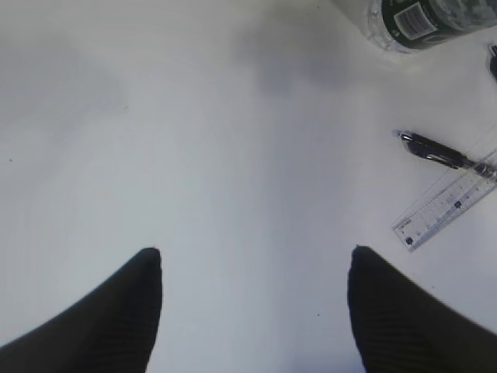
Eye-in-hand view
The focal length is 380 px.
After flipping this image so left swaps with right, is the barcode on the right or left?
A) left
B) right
A)
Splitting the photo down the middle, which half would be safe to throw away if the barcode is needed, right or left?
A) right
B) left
B)
